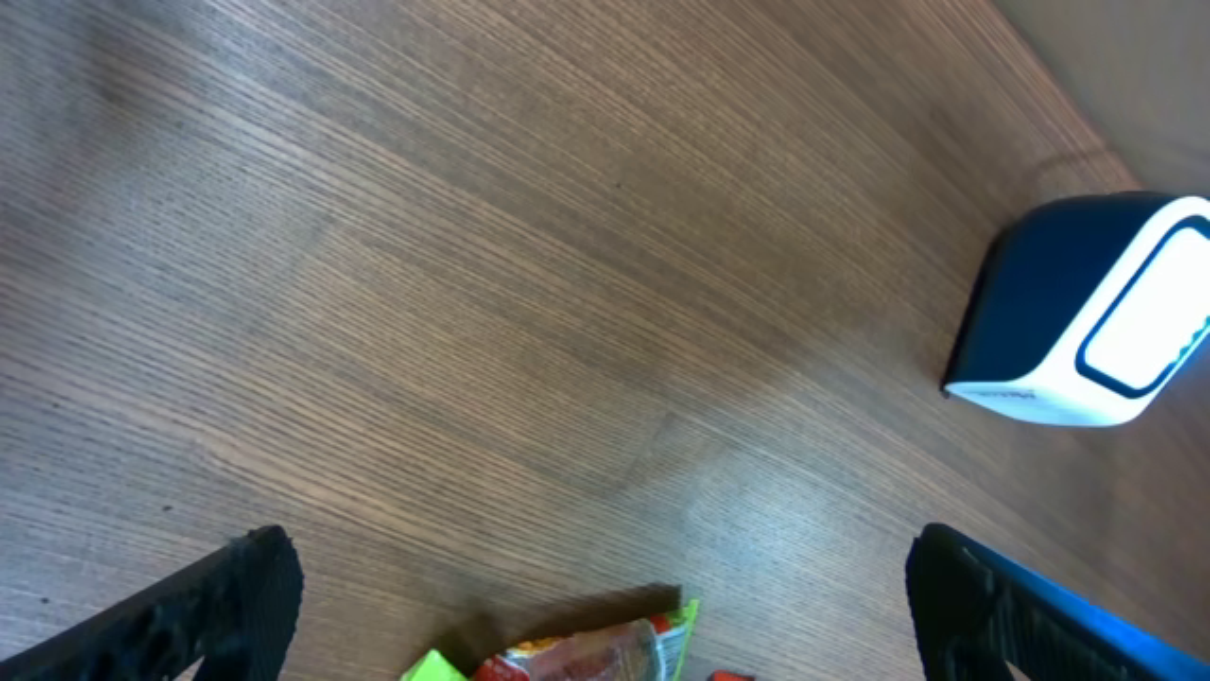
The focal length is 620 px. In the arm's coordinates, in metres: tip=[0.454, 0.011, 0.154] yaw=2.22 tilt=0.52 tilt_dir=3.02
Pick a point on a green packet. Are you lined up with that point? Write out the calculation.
Green packet: pixel (632, 651)
Spot straight below the gripper: (452, 389)
Error right in the image ≈ 0.074 m
Error up in the image ≈ -0.119 m
Image right, in the arm's axes = (cos(yaw), sin(yaw)) = (cos(2.22), sin(2.22)) = (-0.605, 0.797)
Image up, in the arm's axes = (-sin(yaw), cos(yaw)) = (-0.797, -0.605)
Move = error right · image right + error up · image up = 0.074 · (-0.605, 0.797) + (-0.119) · (-0.797, -0.605) = (0.050, 0.131) m
Target = tip + move = (0.454, 0.011) + (0.050, 0.131) = (0.504, 0.142) m
Distance to move = √(0.050² + 0.131²) = 0.140 m
Lined up (within 0.02 m)? 0.140 ≥ 0.02, so no
